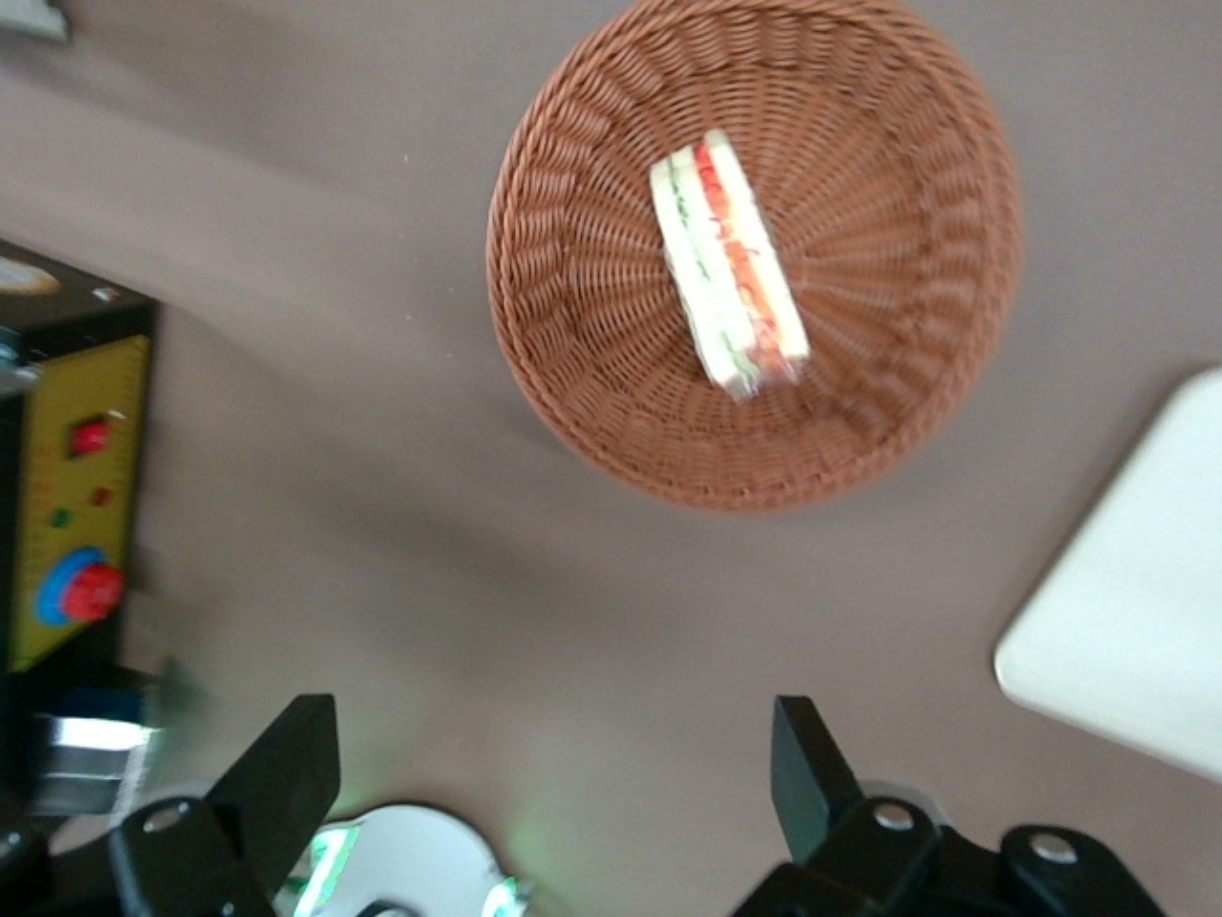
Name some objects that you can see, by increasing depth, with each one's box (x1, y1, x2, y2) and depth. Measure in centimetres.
1. wrapped sandwich: [651, 130, 810, 401], 36.6 cm
2. brown wicker basket: [487, 0, 1022, 512], 43.0 cm
3. yellow black control box: [0, 241, 157, 779], 44.4 cm
4. white rectangular board: [995, 369, 1222, 781], 53.0 cm

